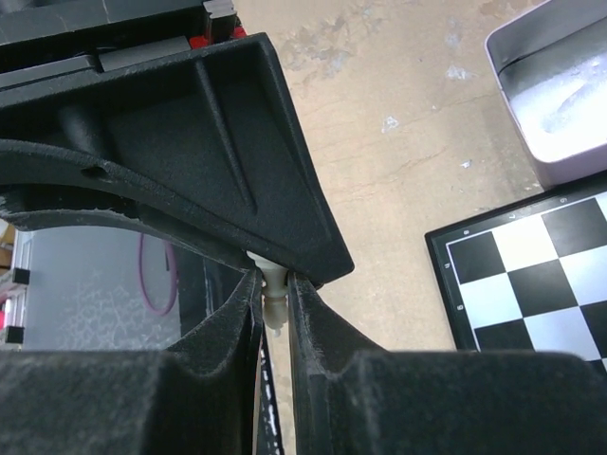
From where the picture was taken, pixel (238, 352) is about 3 in away.
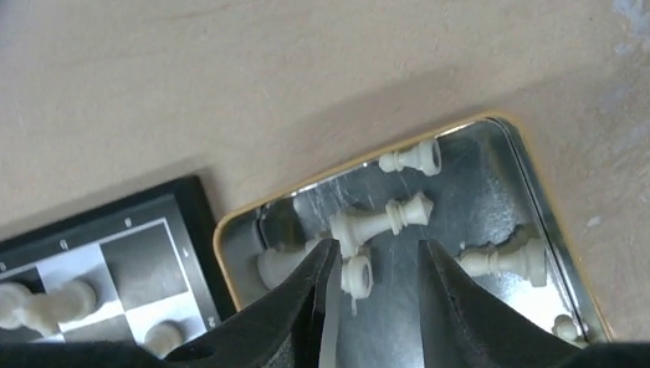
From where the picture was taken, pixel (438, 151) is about 9 in away.
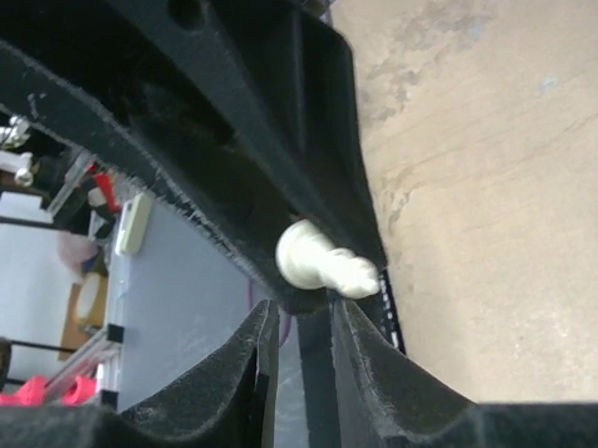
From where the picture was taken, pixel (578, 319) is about 13 in away.
